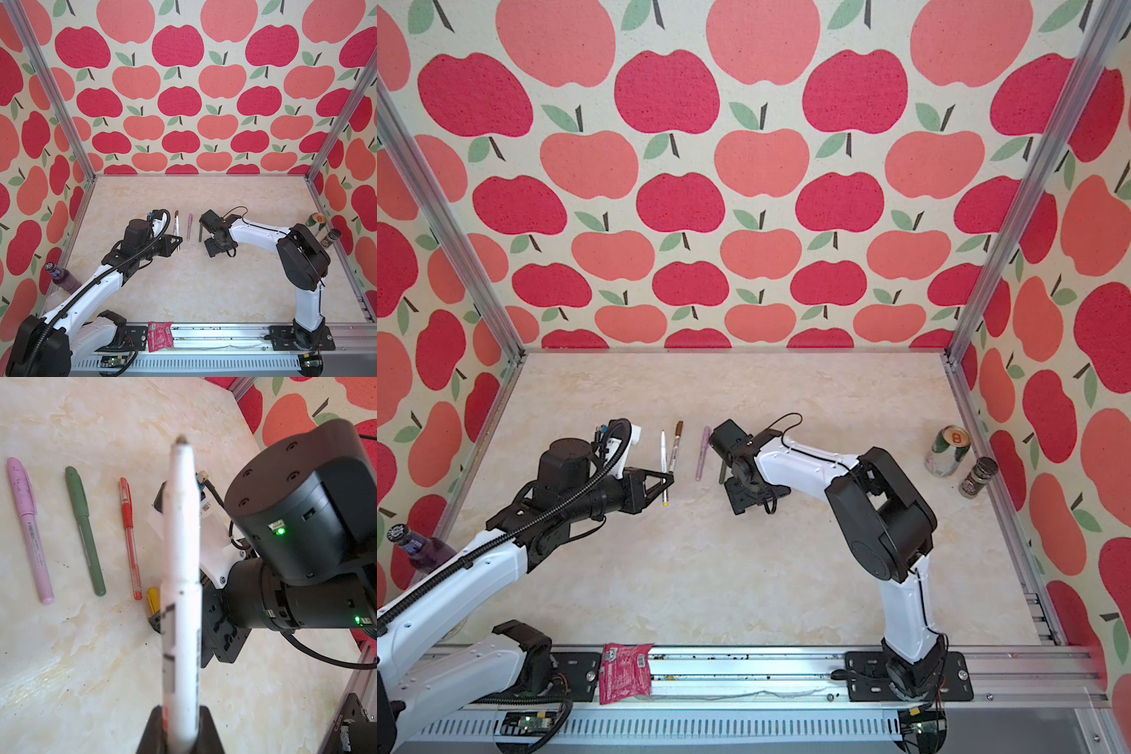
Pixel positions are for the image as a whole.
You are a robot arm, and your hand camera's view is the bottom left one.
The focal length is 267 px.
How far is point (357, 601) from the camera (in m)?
0.15
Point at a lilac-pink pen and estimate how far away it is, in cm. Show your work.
Location: (29, 531)
Edge pixels: (14, 457), (50, 604)
Size in the image = √((50 - 14)² + (604 - 457)²) = 151 px
Real size ≈ 13.8 cm
Distance from the camera = focal length × real size / size in the image = 267 × 13.8 / 151 = 24.4 cm
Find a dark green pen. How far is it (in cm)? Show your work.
Location: (85, 531)
Edge pixels: (70, 466), (102, 596)
Size in the image = √((102 - 70)² + (596 - 466)²) = 134 px
Real size ≈ 13.9 cm
Distance from the camera = focal length × real size / size in the image = 267 × 13.9 / 134 = 27.7 cm
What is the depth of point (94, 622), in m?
0.26
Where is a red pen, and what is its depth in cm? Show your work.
Location: (130, 540)
Edge pixels: (123, 477), (137, 599)
Size in the image = √((137 - 123)² + (599 - 477)²) = 123 px
Real size ≈ 15.1 cm
Distance from the camera = focal length × real size / size in the image = 267 × 15.1 / 123 = 32.8 cm
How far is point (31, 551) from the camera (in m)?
0.24
